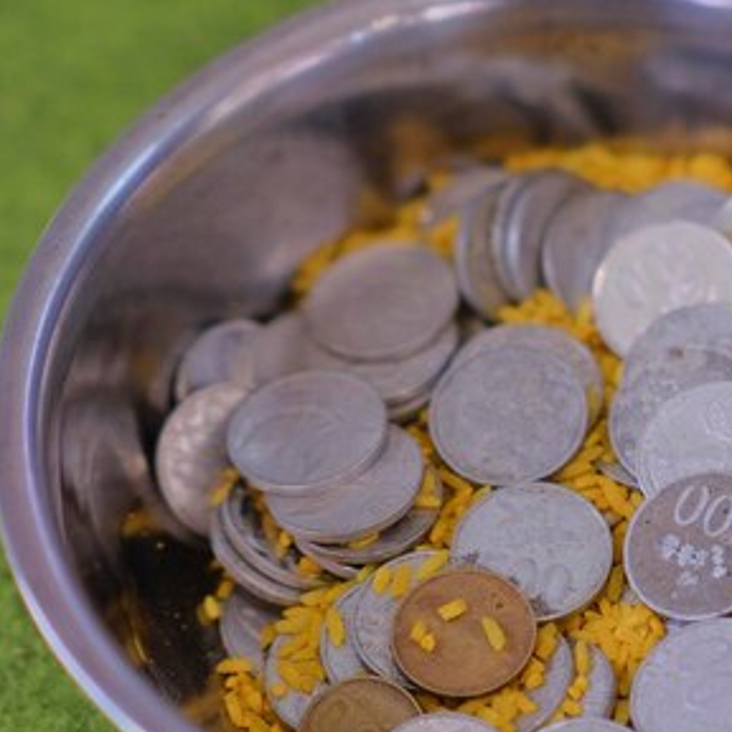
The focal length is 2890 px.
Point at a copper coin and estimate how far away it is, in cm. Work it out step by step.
Location: (463, 634)
Opposite edges: (392, 646), (535, 621)
Apparent size = sqrt((535 - 392)^2 + (646 - 621)^2) = 145 px
True size ≈ 2.4 cm
Distance = focal length * true size / apparent size = 2890 * 2.4 / 145 = 47.8 cm
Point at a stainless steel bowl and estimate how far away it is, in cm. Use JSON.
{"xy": [499, 95], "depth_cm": 55.3}
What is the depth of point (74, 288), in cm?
50.5
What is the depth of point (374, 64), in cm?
54.0
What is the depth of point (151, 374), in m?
0.53
